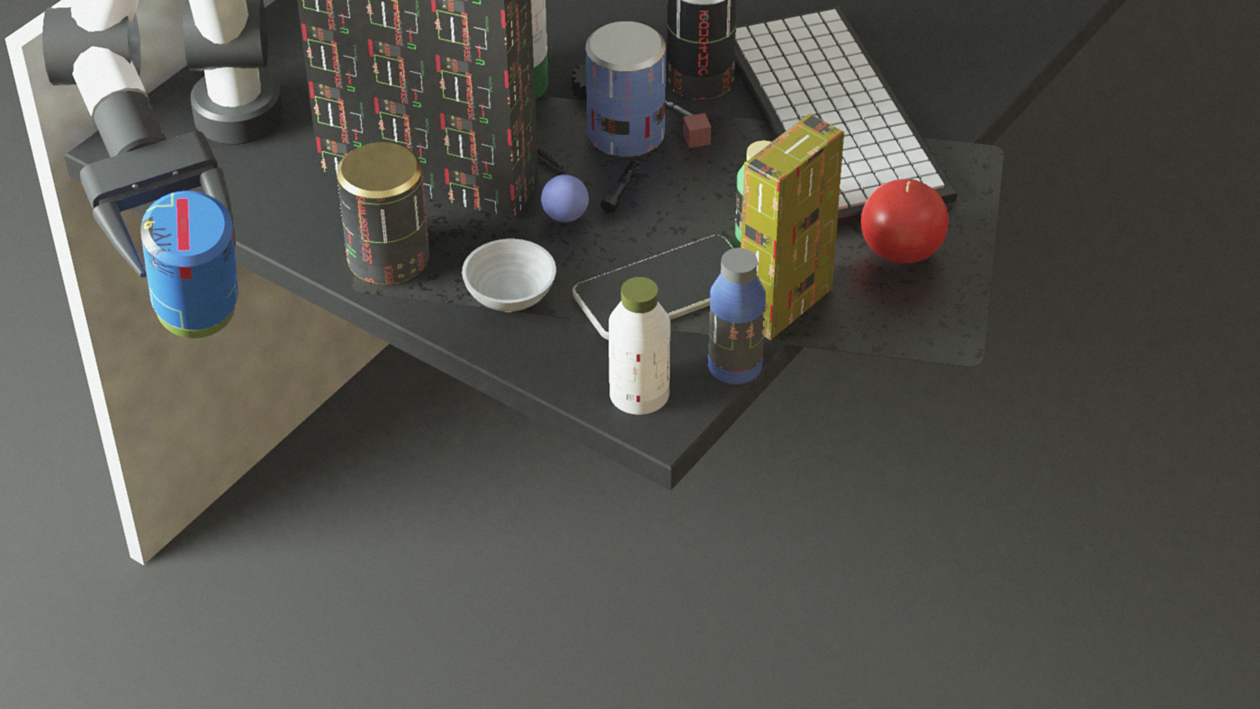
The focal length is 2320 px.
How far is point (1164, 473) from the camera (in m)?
2.725
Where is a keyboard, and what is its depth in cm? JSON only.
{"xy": [840, 94], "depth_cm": 223.3}
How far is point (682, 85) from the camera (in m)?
2.245
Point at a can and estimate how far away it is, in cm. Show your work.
Position in the image: (625, 88)
Opposite edges: (625, 22), (625, 157)
Size in pixels = 157 − 22 = 135 px
Physical size ≈ 12.6 cm
Distance from the camera = focal length × physical size / size in pixels = 2320 × 12.6 / 135 = 216.5 cm
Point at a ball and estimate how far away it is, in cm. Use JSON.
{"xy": [564, 198], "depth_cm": 209.9}
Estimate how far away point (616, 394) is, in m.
1.954
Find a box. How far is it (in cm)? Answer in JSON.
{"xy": [794, 217], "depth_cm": 194.1}
